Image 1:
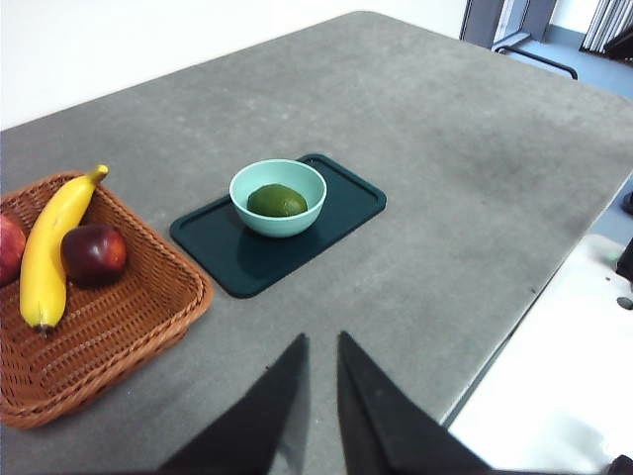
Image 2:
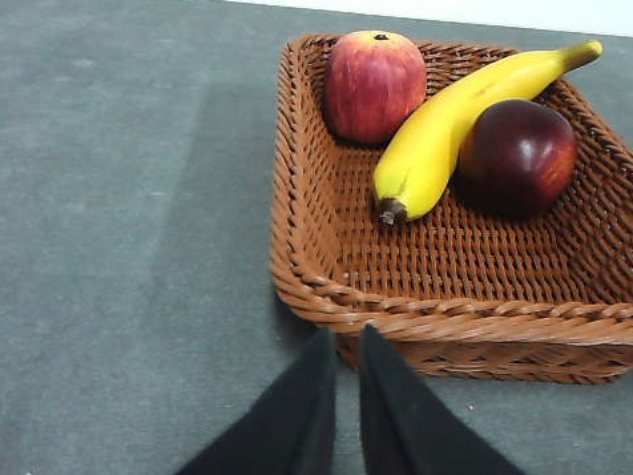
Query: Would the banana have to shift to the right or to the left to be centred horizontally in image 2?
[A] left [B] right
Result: [A] left
